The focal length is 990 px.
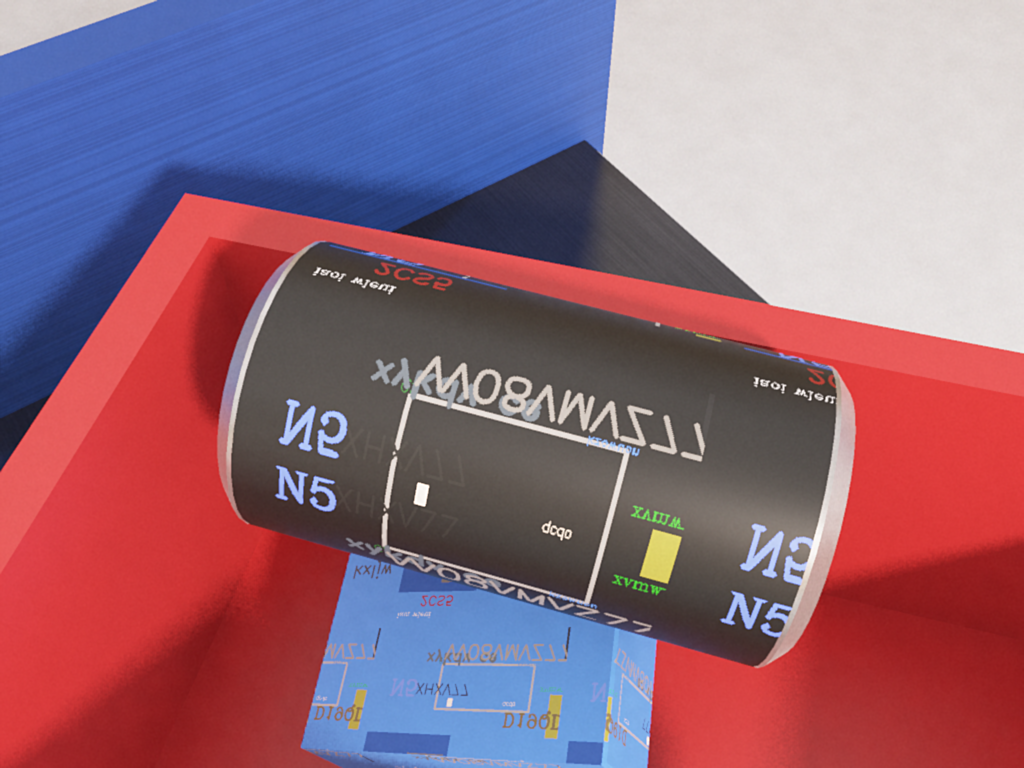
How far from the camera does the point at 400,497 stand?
192 mm

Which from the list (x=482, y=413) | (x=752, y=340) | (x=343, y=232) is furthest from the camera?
(x=343, y=232)

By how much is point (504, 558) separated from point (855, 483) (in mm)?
122

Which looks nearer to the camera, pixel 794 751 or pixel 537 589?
pixel 537 589

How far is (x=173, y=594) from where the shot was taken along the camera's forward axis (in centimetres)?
28.1

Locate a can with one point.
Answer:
(539, 449)

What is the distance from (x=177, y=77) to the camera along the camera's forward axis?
31.8 cm

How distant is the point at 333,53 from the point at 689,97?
148.6 centimetres

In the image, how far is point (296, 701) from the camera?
0.304 m

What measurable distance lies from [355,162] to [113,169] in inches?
3.71

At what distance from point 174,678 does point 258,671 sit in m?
0.026

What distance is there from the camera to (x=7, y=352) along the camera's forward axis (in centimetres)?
35.2

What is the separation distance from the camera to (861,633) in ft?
1.037

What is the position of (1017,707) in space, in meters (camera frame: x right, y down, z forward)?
(0.154, 0.099, 0.302)

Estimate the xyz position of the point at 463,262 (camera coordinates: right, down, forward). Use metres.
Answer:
(-0.012, -0.031, 0.253)

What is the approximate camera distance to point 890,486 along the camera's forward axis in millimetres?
268

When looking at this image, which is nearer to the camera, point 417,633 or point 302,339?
point 302,339

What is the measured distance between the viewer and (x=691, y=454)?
18.4cm
